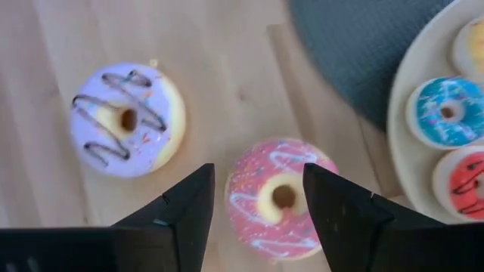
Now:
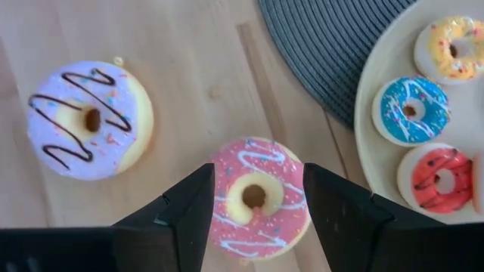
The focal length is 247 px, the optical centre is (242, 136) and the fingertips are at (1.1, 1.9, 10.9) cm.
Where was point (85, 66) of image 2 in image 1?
[123, 67]
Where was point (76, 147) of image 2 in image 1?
[114, 145]
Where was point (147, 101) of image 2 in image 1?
[180, 102]
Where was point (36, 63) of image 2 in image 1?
[77, 64]
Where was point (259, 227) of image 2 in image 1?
[289, 226]
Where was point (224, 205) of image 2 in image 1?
[256, 205]
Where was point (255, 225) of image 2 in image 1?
[285, 225]
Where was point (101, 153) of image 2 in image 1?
[138, 151]
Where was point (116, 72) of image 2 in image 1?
[151, 74]
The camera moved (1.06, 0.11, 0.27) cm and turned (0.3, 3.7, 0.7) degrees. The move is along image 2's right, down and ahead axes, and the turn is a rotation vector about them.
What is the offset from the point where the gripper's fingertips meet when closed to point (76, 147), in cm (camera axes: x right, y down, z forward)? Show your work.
Match in image 1: (114, 145)
Lens distortion: small, but the shift is too small to rely on once the turn is undone
Depth by eye: about 16.1 cm
Right of the camera: about -11.0 cm
Down from the camera: about 0.7 cm
Offset = (right, down, depth) - fingertips = (-11.0, 0.7, 16.1) - (1.1, 1.9, 10.9) = (-12.1, -1.2, 5.2) cm
If I closed now, would that point be between the fingertips? no
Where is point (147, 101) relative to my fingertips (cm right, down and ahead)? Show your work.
Match in image 1: (180, 102)
Lens distortion: small, but the shift is too small to rely on once the turn is undone
Depth by eye: about 17.4 cm
Right of the camera = (x - centre x) * depth / focal length = (147 - 242) * 17.4 / 247 = -6.7 cm
Down from the camera = (y - centre y) * depth / focal length = (101 - 136) * 17.4 / 247 = -2.5 cm
Offset = (right, down, depth) - fingertips = (-6.7, -2.5, 17.4) - (1.1, 1.9, 10.9) = (-7.8, -4.4, 6.5) cm
If I closed now, would that point be between the fingertips? no
